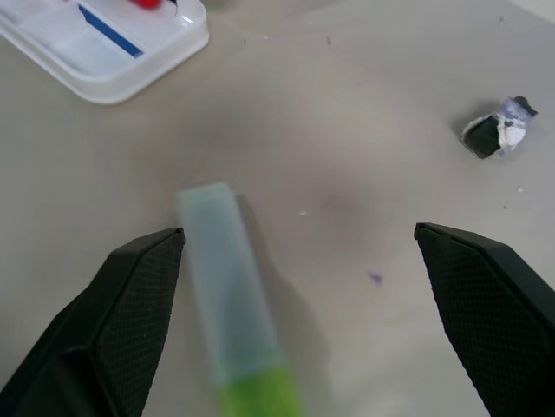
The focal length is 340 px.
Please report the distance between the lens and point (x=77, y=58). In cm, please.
21
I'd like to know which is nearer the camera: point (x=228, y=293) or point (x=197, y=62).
point (x=228, y=293)
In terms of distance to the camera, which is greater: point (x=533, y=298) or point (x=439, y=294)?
point (x=439, y=294)
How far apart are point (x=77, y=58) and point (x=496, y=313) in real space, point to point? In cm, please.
25
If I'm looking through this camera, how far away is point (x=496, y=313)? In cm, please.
7
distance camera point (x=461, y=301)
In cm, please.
8
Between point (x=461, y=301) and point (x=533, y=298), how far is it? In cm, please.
2
